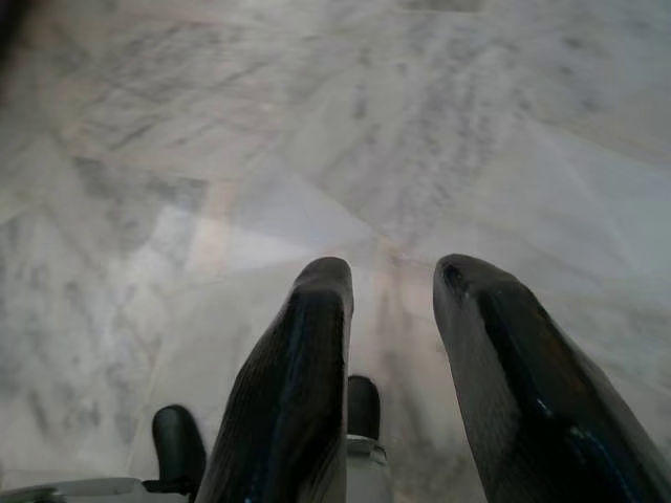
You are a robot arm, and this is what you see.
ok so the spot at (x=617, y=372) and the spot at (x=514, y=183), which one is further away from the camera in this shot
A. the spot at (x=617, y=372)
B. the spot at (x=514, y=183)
B
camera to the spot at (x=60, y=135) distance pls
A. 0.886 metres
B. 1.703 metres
A
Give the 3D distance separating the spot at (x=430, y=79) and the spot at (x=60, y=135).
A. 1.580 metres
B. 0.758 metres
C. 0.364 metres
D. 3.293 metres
B
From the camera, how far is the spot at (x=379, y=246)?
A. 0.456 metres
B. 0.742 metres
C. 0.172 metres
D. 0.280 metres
B
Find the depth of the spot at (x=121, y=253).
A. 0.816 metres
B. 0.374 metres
A
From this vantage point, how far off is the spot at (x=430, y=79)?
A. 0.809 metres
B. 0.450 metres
A
